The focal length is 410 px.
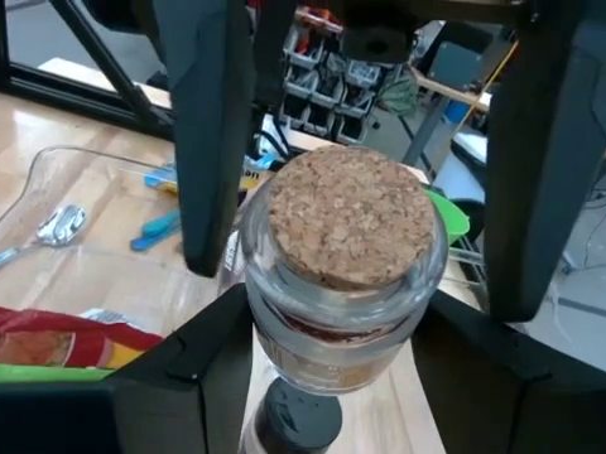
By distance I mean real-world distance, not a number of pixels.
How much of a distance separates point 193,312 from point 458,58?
2.119 m

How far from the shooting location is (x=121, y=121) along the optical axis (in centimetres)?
60.1

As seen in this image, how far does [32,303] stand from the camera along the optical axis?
0.335 meters

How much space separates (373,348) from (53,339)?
175 mm

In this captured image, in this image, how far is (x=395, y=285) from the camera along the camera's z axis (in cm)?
7.2

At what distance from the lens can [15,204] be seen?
1.369ft

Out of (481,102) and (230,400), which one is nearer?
(230,400)

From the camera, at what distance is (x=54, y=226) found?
15.58 inches

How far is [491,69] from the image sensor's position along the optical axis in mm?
2102

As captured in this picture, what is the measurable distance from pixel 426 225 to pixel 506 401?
0.101 feet

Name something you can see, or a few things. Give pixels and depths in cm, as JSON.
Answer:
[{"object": "cork stopper", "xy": [351, 207], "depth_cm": 7.6}]

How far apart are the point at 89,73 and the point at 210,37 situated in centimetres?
73.9

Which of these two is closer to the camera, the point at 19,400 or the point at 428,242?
the point at 19,400

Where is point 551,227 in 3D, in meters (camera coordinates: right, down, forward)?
(0.046, 0.000, 0.077)

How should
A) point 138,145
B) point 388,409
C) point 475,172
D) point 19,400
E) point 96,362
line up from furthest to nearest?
point 475,172 > point 138,145 > point 388,409 > point 96,362 > point 19,400

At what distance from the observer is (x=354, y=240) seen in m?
0.071

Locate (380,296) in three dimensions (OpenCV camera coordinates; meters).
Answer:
(0.014, 0.012, 0.073)

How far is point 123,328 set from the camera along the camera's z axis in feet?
0.658
